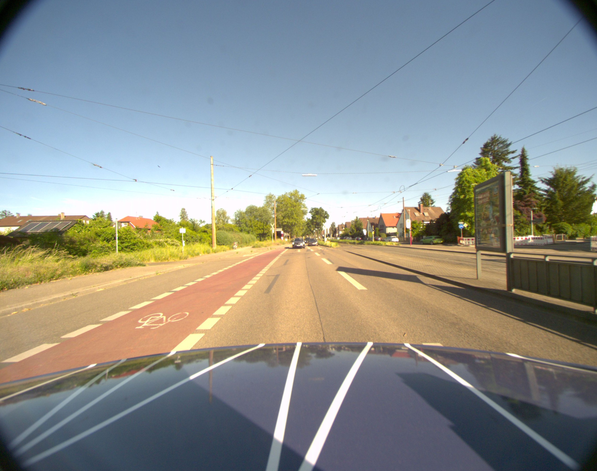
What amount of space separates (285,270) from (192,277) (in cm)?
423

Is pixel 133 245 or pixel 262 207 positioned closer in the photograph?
pixel 133 245

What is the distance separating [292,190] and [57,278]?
69736 millimetres

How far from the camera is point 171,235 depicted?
24.1 meters

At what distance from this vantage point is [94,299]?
632 centimetres

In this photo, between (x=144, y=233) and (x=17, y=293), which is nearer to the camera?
(x=17, y=293)

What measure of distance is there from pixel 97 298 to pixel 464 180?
1568 inches

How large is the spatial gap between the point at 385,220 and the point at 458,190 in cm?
4483

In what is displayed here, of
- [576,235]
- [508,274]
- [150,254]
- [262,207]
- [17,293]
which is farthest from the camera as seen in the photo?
[262,207]

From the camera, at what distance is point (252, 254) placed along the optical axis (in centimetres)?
2138

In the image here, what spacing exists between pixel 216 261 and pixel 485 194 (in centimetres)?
1519

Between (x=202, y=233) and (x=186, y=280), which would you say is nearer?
(x=186, y=280)

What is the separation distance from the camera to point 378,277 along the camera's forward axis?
8.38 metres

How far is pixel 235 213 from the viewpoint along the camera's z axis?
54.1 m

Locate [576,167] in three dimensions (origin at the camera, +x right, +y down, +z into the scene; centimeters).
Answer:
(4624, -1176, 3500)

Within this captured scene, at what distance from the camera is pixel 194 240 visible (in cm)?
2510

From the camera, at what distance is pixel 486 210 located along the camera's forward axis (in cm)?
577

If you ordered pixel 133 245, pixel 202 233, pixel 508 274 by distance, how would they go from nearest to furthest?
pixel 508 274, pixel 133 245, pixel 202 233

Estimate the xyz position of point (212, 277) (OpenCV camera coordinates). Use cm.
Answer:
(-385, 176, 929)

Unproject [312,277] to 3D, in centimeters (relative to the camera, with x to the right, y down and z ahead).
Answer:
(51, 162, 852)

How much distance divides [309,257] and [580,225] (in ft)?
161

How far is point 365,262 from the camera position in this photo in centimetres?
1302

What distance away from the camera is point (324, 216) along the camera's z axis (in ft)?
176
